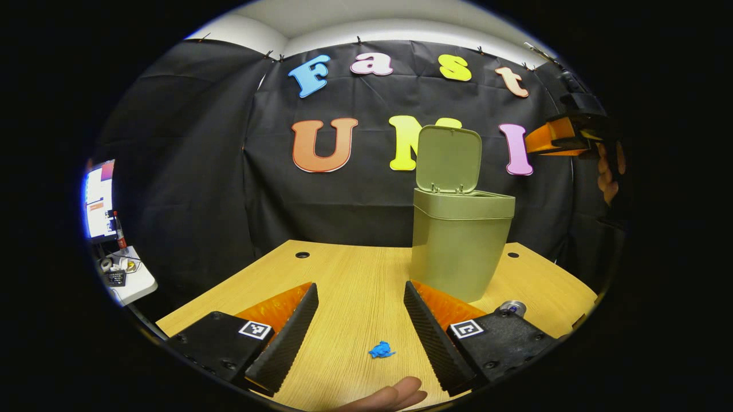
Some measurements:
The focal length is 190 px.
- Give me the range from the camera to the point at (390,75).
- The scene depth at the point at (390,75) is 0.675 m.
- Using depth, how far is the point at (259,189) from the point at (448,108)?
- The segment joining the point at (259,189) and the point at (448,108) has a length of 1.004 m.
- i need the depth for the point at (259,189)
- Along the camera's viewing axis, the point at (259,189) is 0.763 m out.
